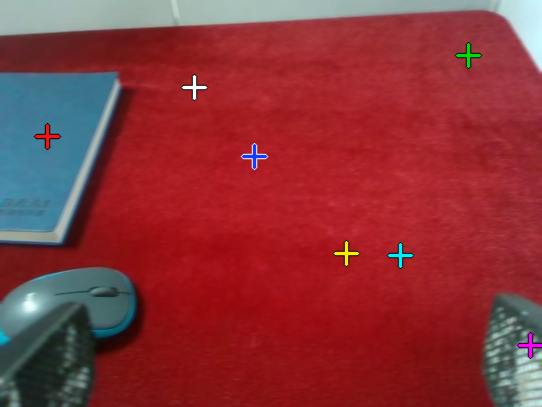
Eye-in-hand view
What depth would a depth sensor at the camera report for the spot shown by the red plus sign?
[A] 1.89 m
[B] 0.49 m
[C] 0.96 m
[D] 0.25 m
[B]
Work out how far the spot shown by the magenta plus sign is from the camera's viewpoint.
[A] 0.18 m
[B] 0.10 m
[B]
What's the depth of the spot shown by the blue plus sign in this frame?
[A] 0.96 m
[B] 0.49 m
[B]
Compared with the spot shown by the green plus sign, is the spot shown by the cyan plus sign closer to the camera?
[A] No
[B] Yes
[B]
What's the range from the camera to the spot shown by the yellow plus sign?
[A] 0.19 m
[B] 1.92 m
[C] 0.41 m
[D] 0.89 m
[C]
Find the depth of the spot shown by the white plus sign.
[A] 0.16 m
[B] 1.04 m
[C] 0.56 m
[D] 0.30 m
[C]
